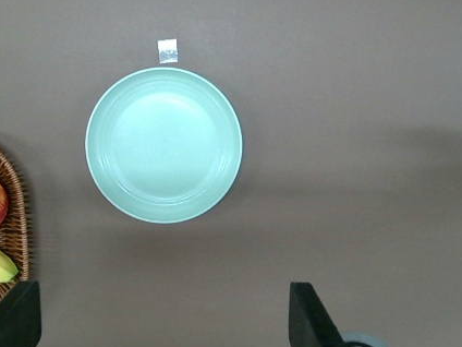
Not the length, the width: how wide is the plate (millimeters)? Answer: I'd estimate 196 millimetres.
